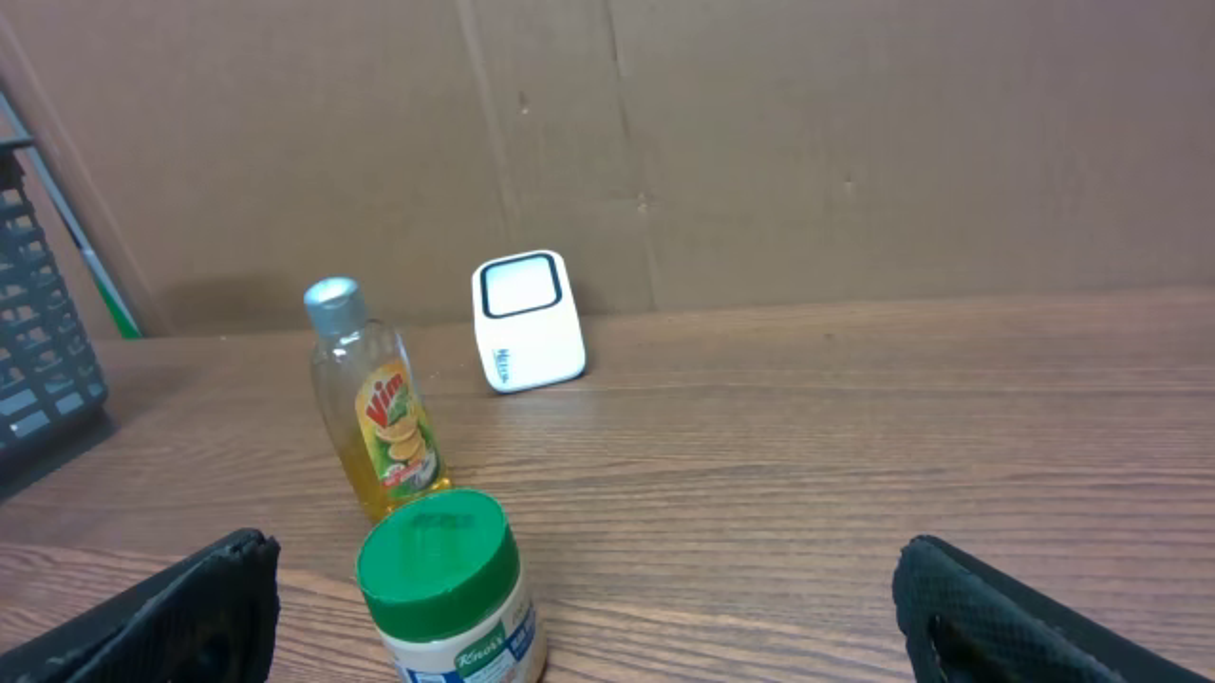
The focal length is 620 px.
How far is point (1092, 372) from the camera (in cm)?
42.3
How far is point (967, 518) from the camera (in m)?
0.327
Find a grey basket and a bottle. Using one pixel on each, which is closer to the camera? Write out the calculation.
Grey basket: pixel (52, 387), depth ≈ 55.9 cm
Bottle: pixel (369, 401), depth ≈ 36.8 cm
Comparison: 36.8 < 55.9
Closer to the camera: bottle
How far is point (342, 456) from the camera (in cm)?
38.7
